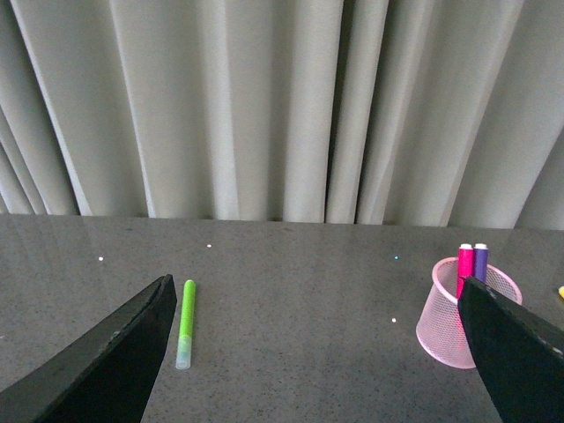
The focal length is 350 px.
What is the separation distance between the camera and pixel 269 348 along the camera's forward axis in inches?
16.48

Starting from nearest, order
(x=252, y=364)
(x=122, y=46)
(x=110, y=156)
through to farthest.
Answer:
(x=252, y=364) → (x=122, y=46) → (x=110, y=156)

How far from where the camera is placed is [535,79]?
1.766 feet

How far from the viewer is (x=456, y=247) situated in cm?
61.7

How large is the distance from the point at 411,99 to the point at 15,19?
57.9 centimetres

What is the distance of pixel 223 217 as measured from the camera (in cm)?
67.5

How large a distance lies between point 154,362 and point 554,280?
26.02 inches

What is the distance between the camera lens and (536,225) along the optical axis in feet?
2.265

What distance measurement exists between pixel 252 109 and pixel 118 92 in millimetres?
219

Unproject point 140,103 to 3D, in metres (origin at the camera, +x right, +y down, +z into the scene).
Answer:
(-0.215, -0.172, 0.532)

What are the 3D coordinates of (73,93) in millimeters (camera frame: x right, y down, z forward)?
(-318, -188, 532)

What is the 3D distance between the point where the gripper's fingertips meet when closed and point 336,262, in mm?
475

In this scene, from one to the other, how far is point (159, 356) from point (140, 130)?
1.737 feet

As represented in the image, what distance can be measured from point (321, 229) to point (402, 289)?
18.8cm

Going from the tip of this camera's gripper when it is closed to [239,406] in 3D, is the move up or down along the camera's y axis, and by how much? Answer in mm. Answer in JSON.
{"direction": "down", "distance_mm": 172}

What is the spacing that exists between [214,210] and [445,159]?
16.94 inches

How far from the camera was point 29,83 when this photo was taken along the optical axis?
0.527 meters

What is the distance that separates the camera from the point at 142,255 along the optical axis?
1.846ft

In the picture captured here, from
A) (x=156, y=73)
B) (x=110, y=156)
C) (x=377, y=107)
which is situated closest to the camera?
(x=156, y=73)

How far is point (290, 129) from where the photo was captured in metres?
0.586

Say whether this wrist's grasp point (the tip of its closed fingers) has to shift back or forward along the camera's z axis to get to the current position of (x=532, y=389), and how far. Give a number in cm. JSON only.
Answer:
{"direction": "back", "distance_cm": 2.8}

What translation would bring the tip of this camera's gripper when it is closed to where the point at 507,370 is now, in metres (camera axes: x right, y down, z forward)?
(0.043, 0.014, -0.021)

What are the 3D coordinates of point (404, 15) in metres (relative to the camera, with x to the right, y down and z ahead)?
(0.168, -0.276, 0.478)

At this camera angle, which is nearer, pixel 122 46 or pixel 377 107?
pixel 122 46

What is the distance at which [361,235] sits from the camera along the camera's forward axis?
0.637 metres

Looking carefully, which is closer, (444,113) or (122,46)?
(122,46)

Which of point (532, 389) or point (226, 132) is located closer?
point (532, 389)
